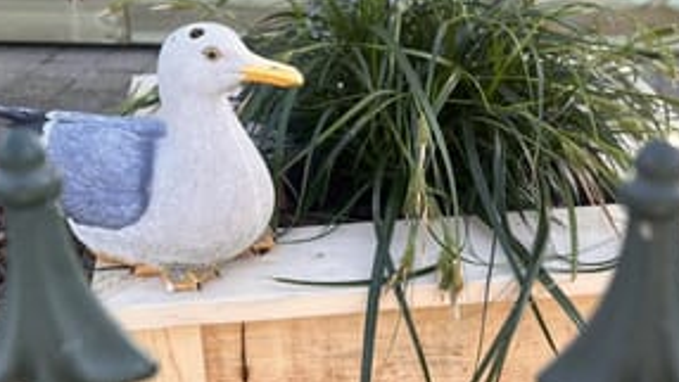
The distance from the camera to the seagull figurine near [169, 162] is 1.41 m.
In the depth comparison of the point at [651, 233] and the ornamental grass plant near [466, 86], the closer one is the point at [651, 233].
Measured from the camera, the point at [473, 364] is 1.53 m away.
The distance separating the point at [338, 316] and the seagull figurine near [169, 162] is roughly 0.20 m.
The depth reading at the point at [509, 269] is 1.47 m.
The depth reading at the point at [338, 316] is 1.48 m.
